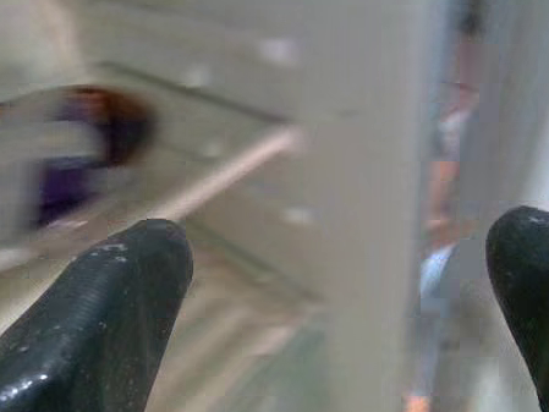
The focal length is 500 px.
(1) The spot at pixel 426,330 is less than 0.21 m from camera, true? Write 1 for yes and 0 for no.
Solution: 0
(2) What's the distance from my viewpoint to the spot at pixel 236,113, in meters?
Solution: It's roughly 0.364 m from the lens.
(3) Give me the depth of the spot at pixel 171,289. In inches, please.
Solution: About 3.5 in.
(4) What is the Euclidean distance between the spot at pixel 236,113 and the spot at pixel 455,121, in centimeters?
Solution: 16.5 cm
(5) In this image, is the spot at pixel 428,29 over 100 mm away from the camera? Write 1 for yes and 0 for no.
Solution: 1
